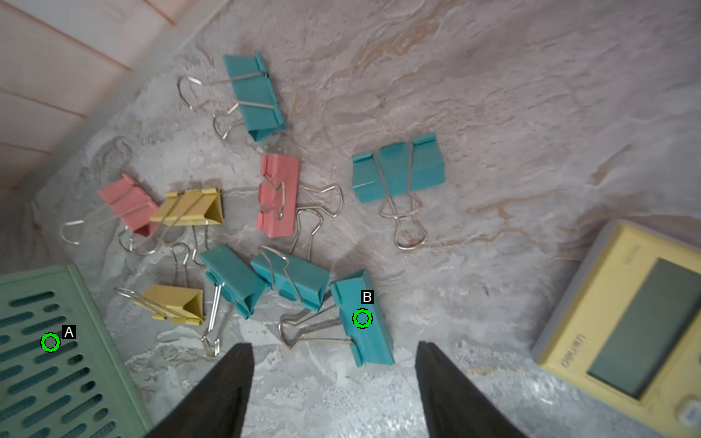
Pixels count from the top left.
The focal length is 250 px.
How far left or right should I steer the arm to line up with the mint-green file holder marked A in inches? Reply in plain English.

The sideways correction needed to align the end effector with the mint-green file holder marked A is 9.4 inches left.

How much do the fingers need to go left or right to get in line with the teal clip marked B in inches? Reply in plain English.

Measured sideways from the fingers, the position of the teal clip marked B is 0.6 inches right.

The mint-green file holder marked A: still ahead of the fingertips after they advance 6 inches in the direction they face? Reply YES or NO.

NO

